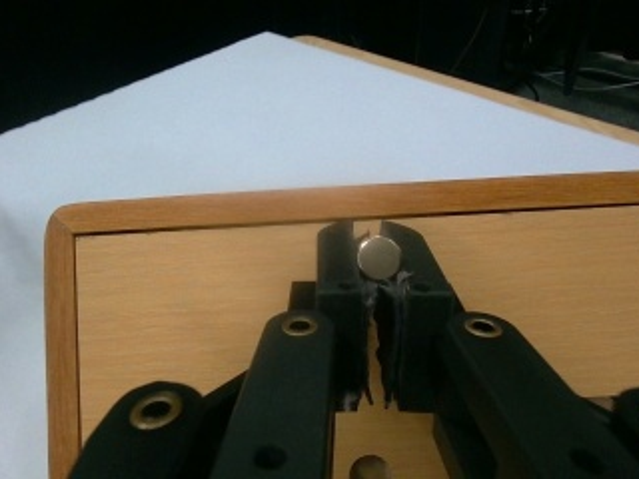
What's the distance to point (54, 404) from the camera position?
approximately 10.0 centimeters
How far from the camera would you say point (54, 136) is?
approximately 39.3 centimeters
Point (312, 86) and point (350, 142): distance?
approximately 11.4 centimeters
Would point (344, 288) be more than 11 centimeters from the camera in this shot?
no
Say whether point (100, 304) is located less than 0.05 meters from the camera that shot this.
no
